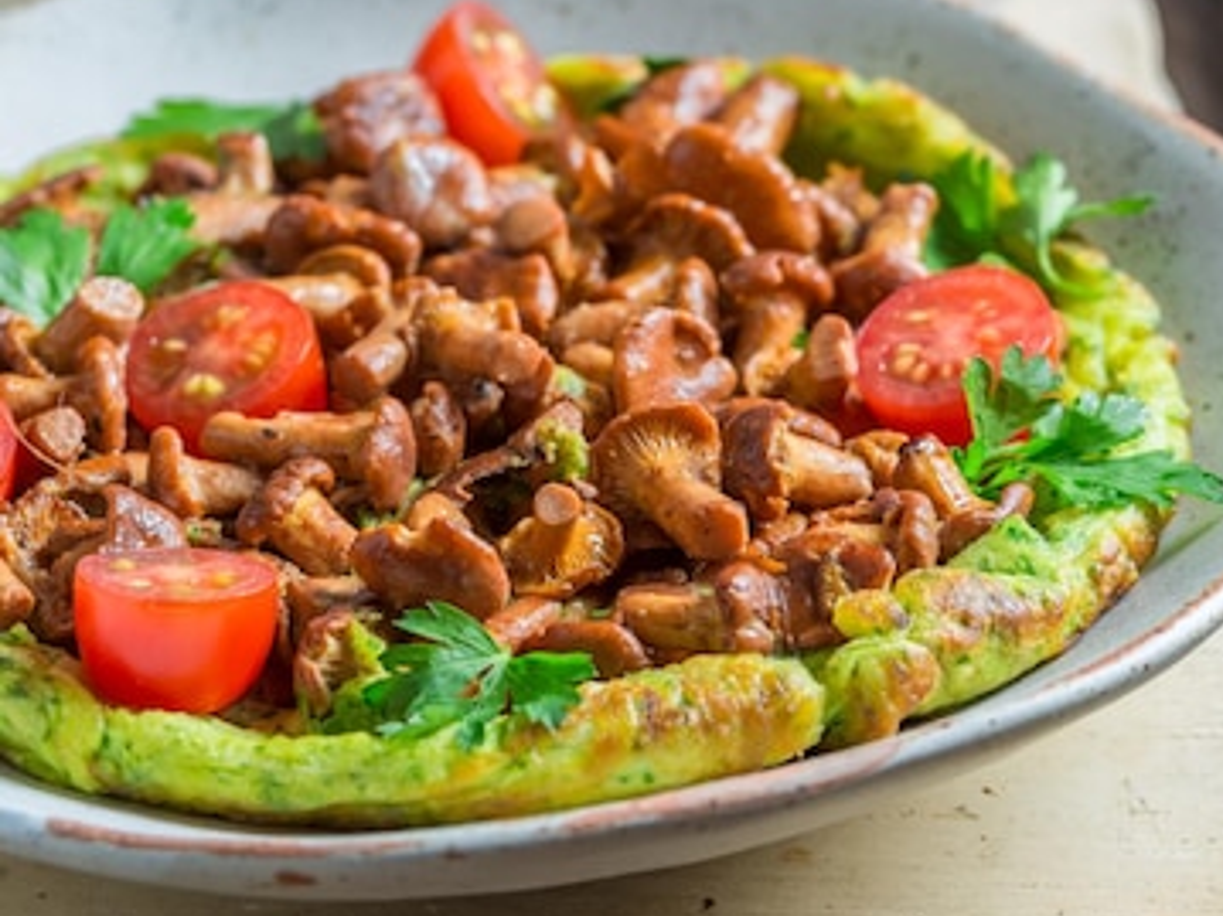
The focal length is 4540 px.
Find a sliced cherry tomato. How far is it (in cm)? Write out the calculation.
Pixel: (175, 624)
Edges: (76, 631), (274, 621)
Size in pixels = sqrt((274 - 76)^2 + (631 - 621)^2) = 198 px
Actual size: about 2.7 cm
Depth = focal length * actual size / size in pixels = 4540 * 2.7 / 198 = 61.9 cm
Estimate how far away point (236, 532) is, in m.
0.64
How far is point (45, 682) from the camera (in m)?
0.62
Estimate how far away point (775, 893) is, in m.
0.64
